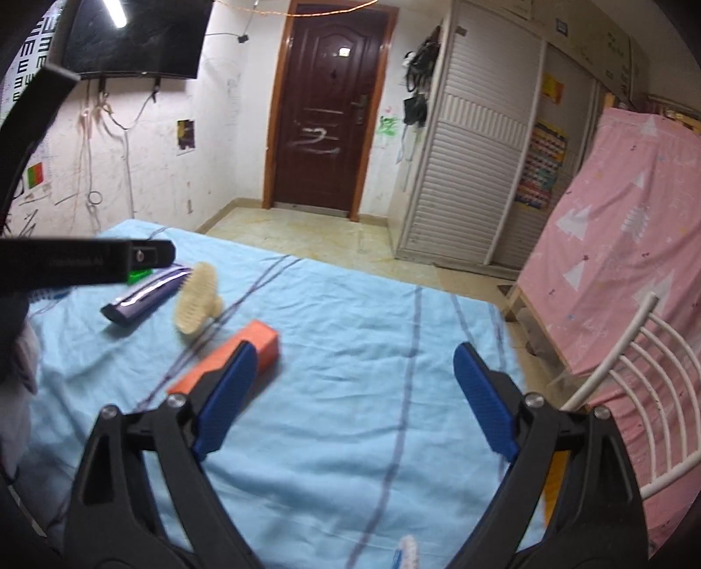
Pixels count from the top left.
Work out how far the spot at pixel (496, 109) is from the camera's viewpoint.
It's 135.0 centimeters away.
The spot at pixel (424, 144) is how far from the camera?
That's 152.9 centimeters.
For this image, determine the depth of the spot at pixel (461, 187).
167.6 centimeters.
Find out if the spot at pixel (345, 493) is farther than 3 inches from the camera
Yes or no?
Yes
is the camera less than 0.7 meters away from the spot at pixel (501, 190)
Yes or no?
No
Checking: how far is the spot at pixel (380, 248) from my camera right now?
That's 207.7 centimeters.
